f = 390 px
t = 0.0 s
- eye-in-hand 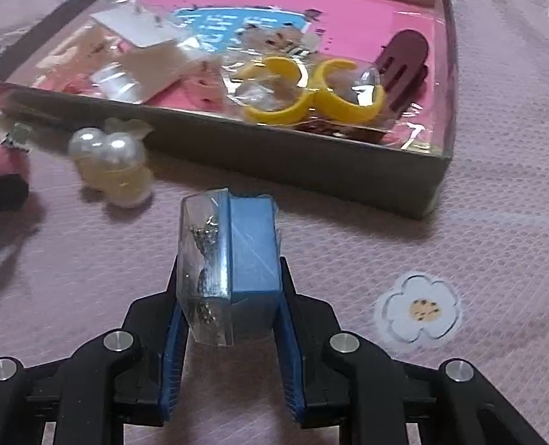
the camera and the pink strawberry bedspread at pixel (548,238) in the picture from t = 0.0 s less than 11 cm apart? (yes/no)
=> no
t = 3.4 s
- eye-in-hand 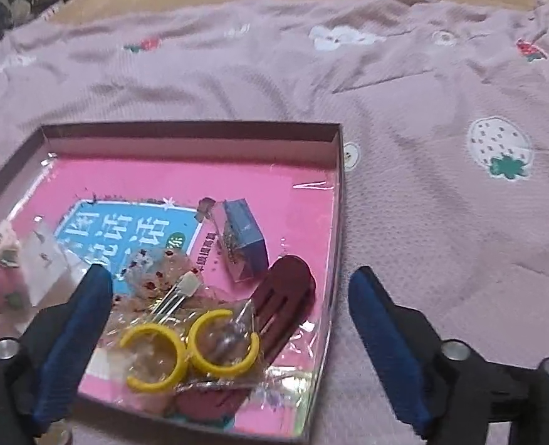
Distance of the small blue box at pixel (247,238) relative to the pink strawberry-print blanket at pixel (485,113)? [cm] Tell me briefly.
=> That's roughly 25.2 cm.
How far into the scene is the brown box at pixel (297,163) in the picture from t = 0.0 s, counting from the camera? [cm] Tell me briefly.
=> It's 16.3 cm away.
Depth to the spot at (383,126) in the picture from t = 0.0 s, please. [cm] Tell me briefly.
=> 18.2 cm or so.
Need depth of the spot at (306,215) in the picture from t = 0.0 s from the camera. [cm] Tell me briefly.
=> Its depth is about 17.0 cm.
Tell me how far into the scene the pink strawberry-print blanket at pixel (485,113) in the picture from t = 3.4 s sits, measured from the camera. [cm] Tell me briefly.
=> Looks like 30.9 cm.
